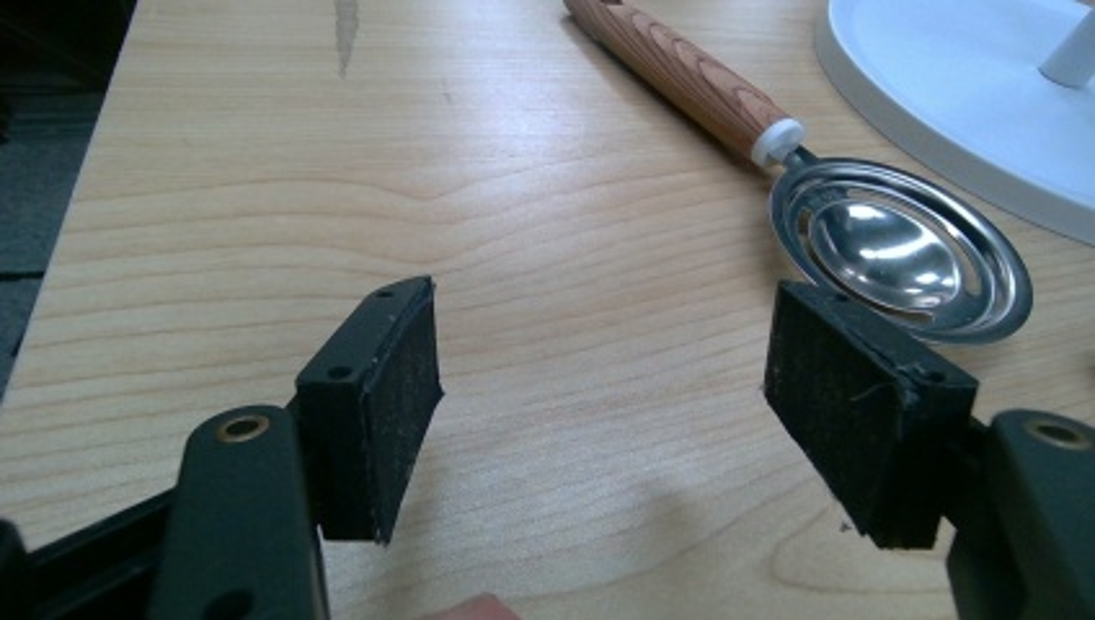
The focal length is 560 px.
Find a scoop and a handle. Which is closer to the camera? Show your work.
Scoop: pixel (887, 241), depth: about 16.4 cm
Handle: pixel (698, 83), depth: about 19.3 cm
Depths: 16.4 < 19.3
Closer: scoop
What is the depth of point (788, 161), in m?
0.177
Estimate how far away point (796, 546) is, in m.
0.116
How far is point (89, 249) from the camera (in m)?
0.139
